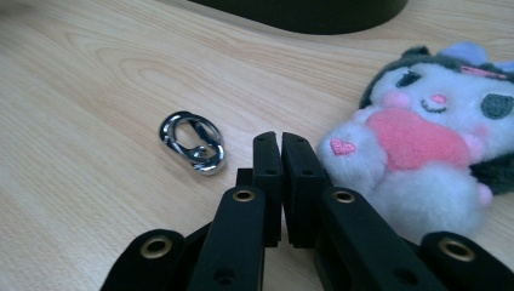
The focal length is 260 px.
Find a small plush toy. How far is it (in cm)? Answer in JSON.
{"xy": [420, 152], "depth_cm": 9.7}
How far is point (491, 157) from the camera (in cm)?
9.9
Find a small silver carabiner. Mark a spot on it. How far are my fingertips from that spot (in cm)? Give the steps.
Where the fingertips would meet: at (277, 160), depth ~ 11.2 cm
Small silver carabiner: at (204, 157), depth ~ 13.4 cm
Forward = object depth - fingertip depth = 13.4 - 11.2 = 2.2 cm
Right of the fingertips ~ -3.5 cm
Down from the fingertips ~ -0.1 cm
Total distance = sqrt(forward**2 + right**2 + down**2) = sqrt(2.2**2 + (-3.5)**2 + (-0.1)**2) = 4.1 cm
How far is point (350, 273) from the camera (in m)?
0.054
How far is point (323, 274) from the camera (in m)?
0.073
